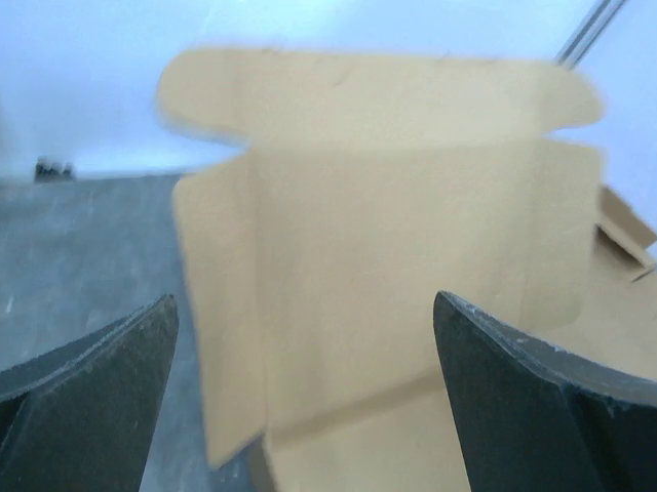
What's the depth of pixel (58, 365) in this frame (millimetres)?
approx. 84 millimeters
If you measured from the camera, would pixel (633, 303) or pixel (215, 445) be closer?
pixel (215, 445)
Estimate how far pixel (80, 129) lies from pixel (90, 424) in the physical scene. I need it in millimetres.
approx. 460 millimeters
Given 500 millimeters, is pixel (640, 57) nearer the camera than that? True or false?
false
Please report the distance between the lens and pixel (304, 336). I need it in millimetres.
approx. 302 millimeters
